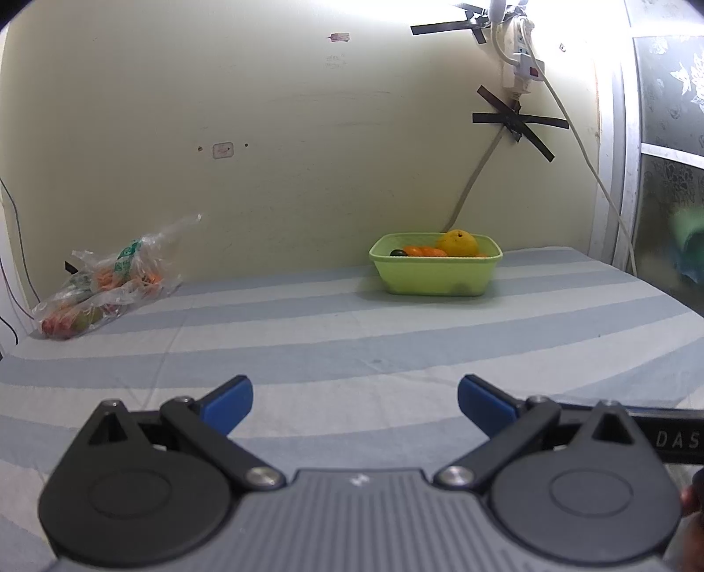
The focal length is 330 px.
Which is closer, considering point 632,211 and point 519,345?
point 519,345

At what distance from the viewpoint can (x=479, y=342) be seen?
1.011 feet

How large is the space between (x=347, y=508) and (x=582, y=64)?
82.2 centimetres

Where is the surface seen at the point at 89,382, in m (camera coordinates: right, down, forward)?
(-0.299, 0.089, 0.263)

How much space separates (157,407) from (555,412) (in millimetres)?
292

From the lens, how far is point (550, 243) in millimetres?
603

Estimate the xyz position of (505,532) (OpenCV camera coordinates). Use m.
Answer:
(0.024, 0.038, 0.040)

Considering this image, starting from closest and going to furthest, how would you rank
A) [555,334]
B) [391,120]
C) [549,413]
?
[549,413]
[555,334]
[391,120]

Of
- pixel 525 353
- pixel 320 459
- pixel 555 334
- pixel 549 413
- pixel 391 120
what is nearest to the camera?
pixel 549 413

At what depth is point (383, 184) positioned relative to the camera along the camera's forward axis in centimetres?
51.3

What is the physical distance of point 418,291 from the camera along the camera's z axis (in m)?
0.416

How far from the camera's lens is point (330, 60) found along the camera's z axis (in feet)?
1.345

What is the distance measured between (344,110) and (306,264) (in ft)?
0.872

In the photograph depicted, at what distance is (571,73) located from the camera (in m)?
0.444

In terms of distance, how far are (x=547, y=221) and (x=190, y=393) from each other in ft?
2.217

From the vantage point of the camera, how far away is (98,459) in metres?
0.049

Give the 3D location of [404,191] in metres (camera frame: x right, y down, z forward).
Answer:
(0.076, -0.185, 0.522)

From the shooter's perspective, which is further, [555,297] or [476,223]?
[476,223]

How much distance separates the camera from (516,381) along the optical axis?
250mm

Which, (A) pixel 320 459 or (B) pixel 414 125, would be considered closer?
(A) pixel 320 459

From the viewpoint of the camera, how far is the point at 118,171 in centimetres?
41.7

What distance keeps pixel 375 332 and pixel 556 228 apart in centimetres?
50.9

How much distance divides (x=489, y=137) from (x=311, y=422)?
0.537 meters
